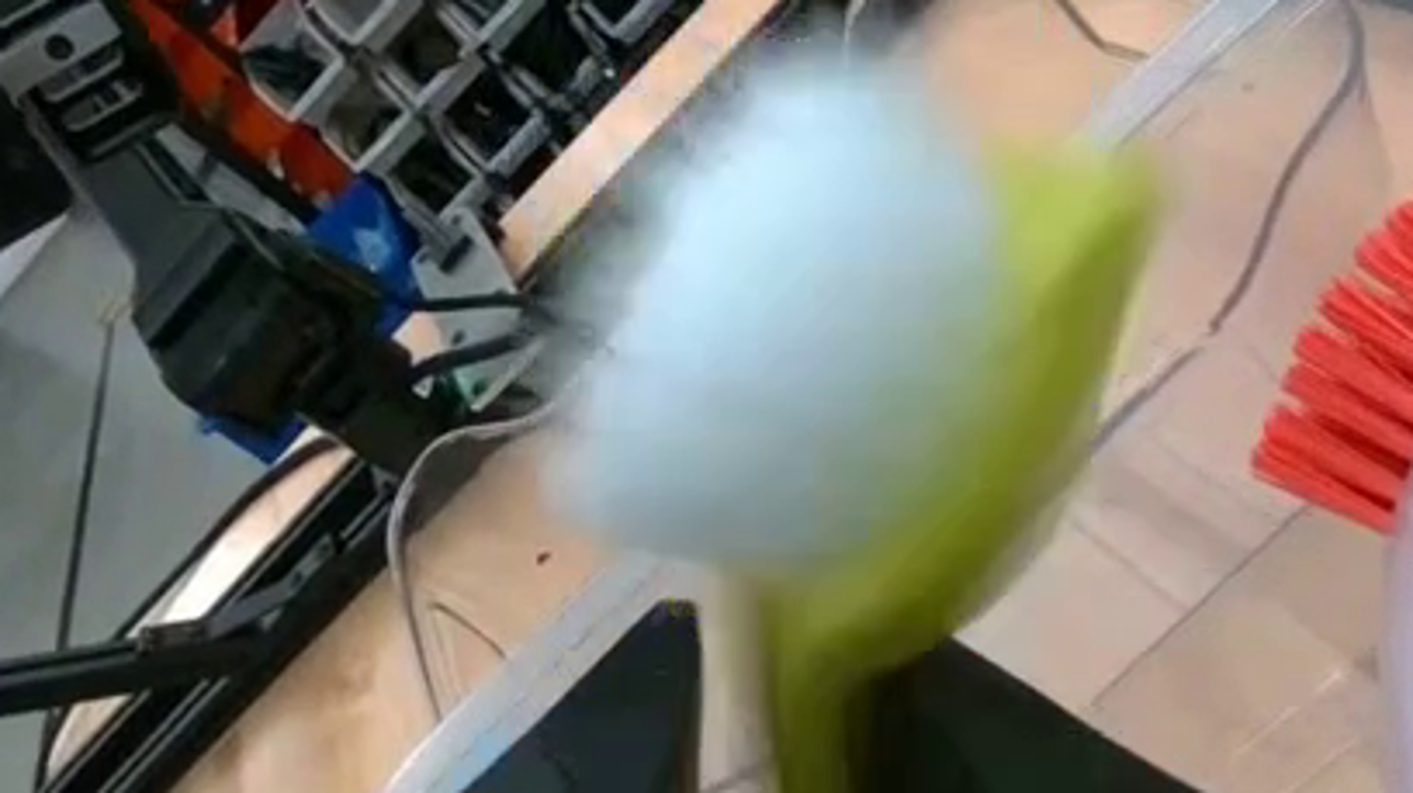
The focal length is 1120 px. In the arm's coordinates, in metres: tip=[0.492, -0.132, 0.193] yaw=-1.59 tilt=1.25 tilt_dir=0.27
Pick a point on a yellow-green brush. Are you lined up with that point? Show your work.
Yellow-green brush: pixel (829, 424)
Going straight down, the gripper lands: below the image
Gap right in the image ≈ 0.025 m
Gap up in the image ≈ -0.007 m (measured in the arm's xy plane; from this camera angle, the point appears above the landing spot)
Image right, in the arm's axes = (cos(yaw), sin(yaw)) = (cos(-1.59), sin(-1.59)) = (-0.019, -1.000)
Image up, in the arm's axes = (-sin(yaw), cos(yaw)) = (1.000, -0.019)
Move = gap right · image right + gap up · image up = 0.025 · (-0.019, -1.000) + (-0.007) · (1.000, -0.019) = (-0.007, -0.025) m
New position = tip + move = (0.492, -0.132) + (-0.007, -0.025) = (0.485, -0.157) m
Length of the move = √((-0.007)² + (-0.025)²) = 0.026 m
Lined up (within 0.02 m)? 0.026 ≥ 0.02, so no
